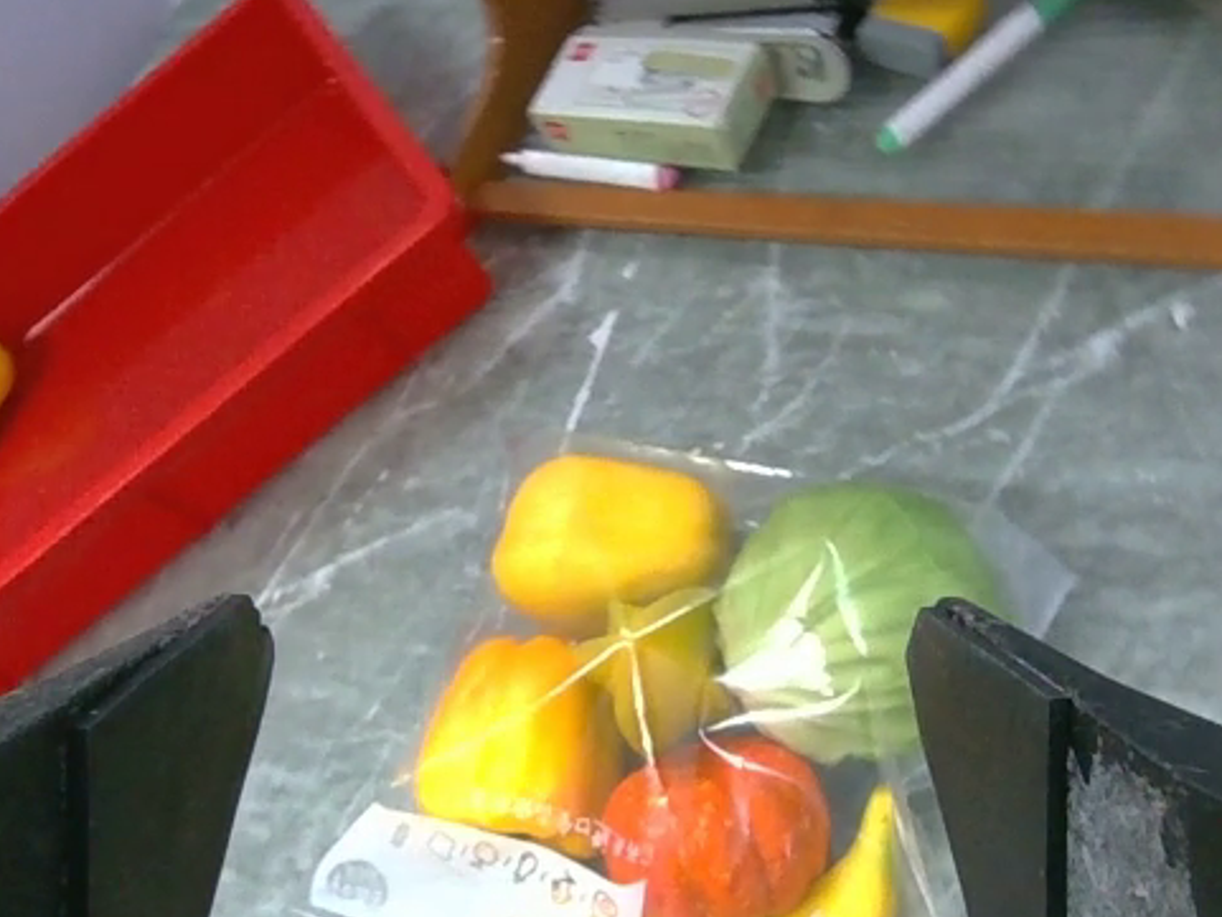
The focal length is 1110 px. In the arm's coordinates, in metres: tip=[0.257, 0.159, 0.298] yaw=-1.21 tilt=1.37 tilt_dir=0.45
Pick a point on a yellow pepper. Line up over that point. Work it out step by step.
Yellow pepper: at (603, 532)
Where the gripper would land: (938, 898)
Offset right in the image ≈ -0.100 m
Offset up in the image ≈ 0.130 m
Image right, in the arm's axes = (cos(yaw), sin(yaw)) = (cos(-1.21), sin(-1.21)) = (0.353, -0.936)
Image up, in the arm's axes = (-sin(yaw), cos(yaw)) = (0.936, 0.353)
Move = offset right · image right + offset up · image up = -0.100 · (0.353, -0.936) + 0.130 · (0.936, 0.353) = (0.086, 0.139) m
New position = tip + move = (0.257, 0.159) + (0.086, 0.139) = (0.343, 0.298) m
Distance to move = √(0.086² + 0.139²) = 0.163 m
Lined up to begin with (within 0.02 m)? 0.163 ≥ 0.02, so no
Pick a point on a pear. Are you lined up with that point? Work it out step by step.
Pear: at (661, 659)
Where the gripper would land: (938, 898)
Offset right in the image ≈ -0.077 m
Offset up in the image ≈ 0.076 m
Image right, in the arm's axes = (cos(yaw), sin(yaw)) = (cos(-1.21), sin(-1.21)) = (0.353, -0.936)
Image up, in the arm's axes = (-sin(yaw), cos(yaw)) = (0.936, 0.353)
Move = offset right · image right + offset up · image up = -0.077 · (0.353, -0.936) + 0.076 · (0.936, 0.353) = (0.044, 0.099) m
New position = tip + move = (0.257, 0.159) + (0.044, 0.099) = (0.301, 0.258) m
Distance to move = √(0.044² + 0.099²) = 0.108 m
Lined up (within 0.02 m)? 0.108 ≥ 0.02, so no
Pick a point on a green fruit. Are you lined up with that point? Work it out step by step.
Green fruit: at (852, 608)
Where the gripper would land: (938, 898)
Offset right in the image ≈ -0.003 m
Offset up in the image ≈ 0.076 m
Image right, in the arm's axes = (cos(yaw), sin(yaw)) = (cos(-1.21), sin(-1.21)) = (0.353, -0.936)
Image up, in the arm's axes = (-sin(yaw), cos(yaw)) = (0.936, 0.353)
Move = offset right · image right + offset up · image up = -0.003 · (0.353, -0.936) + 0.076 · (0.936, 0.353) = (0.070, 0.030) m
New position = tip + move = (0.257, 0.159) + (0.070, 0.030) = (0.327, 0.189) m
Distance to move = √(0.070² + 0.030²) = 0.076 m
Lined up (within 0.02 m)? 0.076 ≥ 0.02, so no
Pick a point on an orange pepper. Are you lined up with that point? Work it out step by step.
Orange pepper: at (517, 735)
Where the gripper would land: (938, 898)
Offset right in the image ≈ -0.134 m
Offset up in the image ≈ 0.055 m
Image right, in the arm's axes = (cos(yaw), sin(yaw)) = (cos(-1.21), sin(-1.21)) = (0.353, -0.936)
Image up, in the arm's axes = (-sin(yaw), cos(yaw)) = (0.936, 0.353)
Move = offset right · image right + offset up · image up = -0.134 · (0.353, -0.936) + 0.055 · (0.936, 0.353) = (0.004, 0.145) m
New position = tip + move = (0.257, 0.159) + (0.004, 0.145) = (0.261, 0.304) m
Distance to move = √(0.004² + 0.145²) = 0.145 m
Lined up (within 0.02 m)? 0.145 ≥ 0.02, so no
